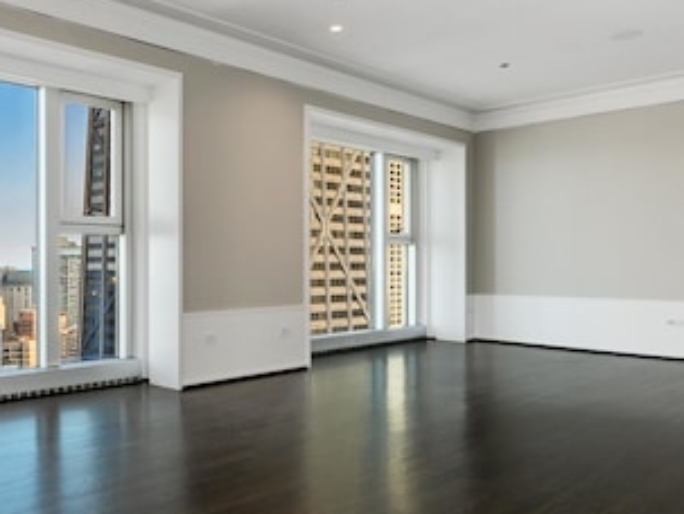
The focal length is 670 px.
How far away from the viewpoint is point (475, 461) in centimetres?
392

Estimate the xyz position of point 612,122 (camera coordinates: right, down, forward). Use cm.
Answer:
(324, -163, 888)

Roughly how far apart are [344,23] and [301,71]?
1.07 metres

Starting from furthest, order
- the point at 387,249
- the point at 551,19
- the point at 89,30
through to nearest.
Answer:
the point at 387,249, the point at 551,19, the point at 89,30

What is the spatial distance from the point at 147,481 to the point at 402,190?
7122mm

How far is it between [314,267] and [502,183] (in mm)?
3020

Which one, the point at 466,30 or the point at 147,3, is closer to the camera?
the point at 147,3

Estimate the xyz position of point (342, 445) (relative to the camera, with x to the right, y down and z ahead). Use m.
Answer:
(-0.02, 1.17, 4.18)

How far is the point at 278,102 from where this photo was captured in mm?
6902

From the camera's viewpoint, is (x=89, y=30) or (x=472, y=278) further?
(x=472, y=278)

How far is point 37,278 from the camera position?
542cm

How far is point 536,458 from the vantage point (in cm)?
404

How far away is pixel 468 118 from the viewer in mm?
9824

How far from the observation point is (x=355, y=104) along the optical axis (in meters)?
7.88

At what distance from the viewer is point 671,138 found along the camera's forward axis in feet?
27.8

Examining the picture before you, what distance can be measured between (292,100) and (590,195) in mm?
4181

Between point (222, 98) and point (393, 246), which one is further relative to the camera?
point (393, 246)

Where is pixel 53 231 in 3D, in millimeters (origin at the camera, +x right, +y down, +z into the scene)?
(-2479, -221, 5467)

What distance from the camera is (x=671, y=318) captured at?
8424mm

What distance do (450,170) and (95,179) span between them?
5438 mm

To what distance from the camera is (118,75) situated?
573 cm

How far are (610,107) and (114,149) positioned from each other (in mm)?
6085

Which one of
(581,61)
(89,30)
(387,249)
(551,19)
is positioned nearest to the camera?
(89,30)
